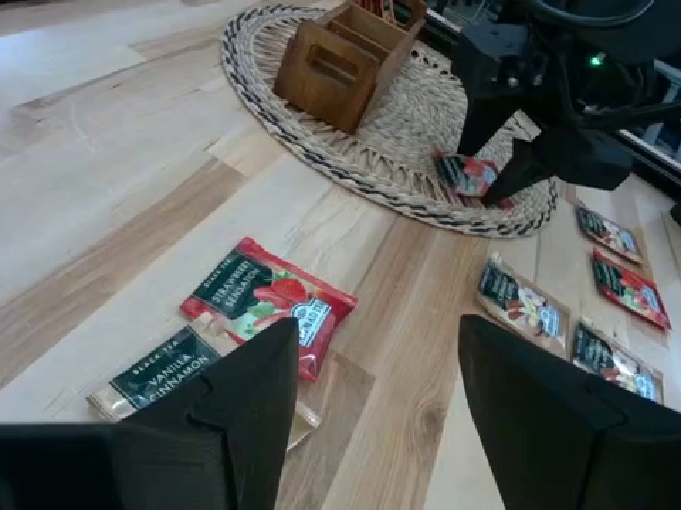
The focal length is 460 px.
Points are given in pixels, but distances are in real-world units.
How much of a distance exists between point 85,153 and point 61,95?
0.190 ft

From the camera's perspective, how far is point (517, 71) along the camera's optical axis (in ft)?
1.068

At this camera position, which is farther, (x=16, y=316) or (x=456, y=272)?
(x=456, y=272)

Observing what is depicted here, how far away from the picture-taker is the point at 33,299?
0.663 ft

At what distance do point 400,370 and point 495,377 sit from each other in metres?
0.178

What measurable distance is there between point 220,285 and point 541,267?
27.5cm

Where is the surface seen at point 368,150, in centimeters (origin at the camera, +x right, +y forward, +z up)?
(2.4, 39.3, 8.9)

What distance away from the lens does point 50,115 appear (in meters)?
0.280

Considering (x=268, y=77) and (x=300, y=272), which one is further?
(x=268, y=77)

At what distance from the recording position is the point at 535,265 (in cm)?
38.6

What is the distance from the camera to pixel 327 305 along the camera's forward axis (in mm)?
261

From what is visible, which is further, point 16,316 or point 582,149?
point 582,149

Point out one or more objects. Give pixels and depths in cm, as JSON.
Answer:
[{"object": "red sachet", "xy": [270, 301], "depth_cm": 24.9}]

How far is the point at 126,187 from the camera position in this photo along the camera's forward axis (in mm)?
266

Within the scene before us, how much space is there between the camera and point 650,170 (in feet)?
2.152

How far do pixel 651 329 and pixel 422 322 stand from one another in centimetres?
24.2

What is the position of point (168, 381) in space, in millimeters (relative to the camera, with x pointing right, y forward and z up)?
(-74, 197, -55)

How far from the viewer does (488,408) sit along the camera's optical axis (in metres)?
0.088
